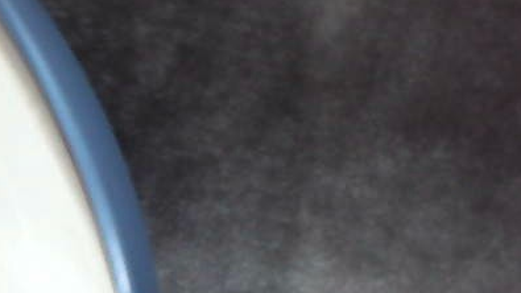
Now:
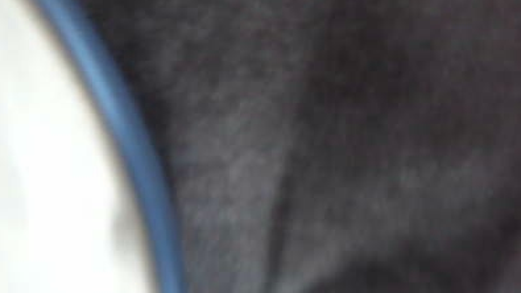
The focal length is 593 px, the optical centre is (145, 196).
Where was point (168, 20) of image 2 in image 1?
[165, 26]
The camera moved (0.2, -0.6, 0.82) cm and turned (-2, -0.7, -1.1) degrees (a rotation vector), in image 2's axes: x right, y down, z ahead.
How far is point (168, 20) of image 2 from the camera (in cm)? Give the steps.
Same point in image 1: (165, 26)
Lens distortion: small
Without the rotation = (165, 26) rotated by (2, 0.7, 1.1) degrees = (176, 4)
Disparity in y = 4 - 20 = -16 px
Pixels from centre = 4 - 196 = -192 px
Depth = (focal length · move down - pixels from centre · move ahead) / disparity = (593 · (-0.6) - (-192) · 0.82) / (-16) = (-355.8 - (-157.44)) / (-16) = -198.36 / (-16) = 12.4 cm
